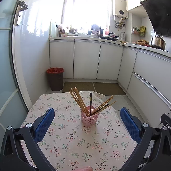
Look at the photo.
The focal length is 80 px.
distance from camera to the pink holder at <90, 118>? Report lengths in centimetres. About 36.8 centimetres.
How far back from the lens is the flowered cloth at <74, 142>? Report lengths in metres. About 0.323 metres.
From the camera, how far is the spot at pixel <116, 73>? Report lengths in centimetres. About 135.4 centimetres.
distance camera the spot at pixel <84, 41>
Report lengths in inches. About 42.0 inches.
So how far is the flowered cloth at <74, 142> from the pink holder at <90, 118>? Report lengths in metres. About 0.148 metres.
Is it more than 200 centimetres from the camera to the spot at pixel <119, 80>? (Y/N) N.
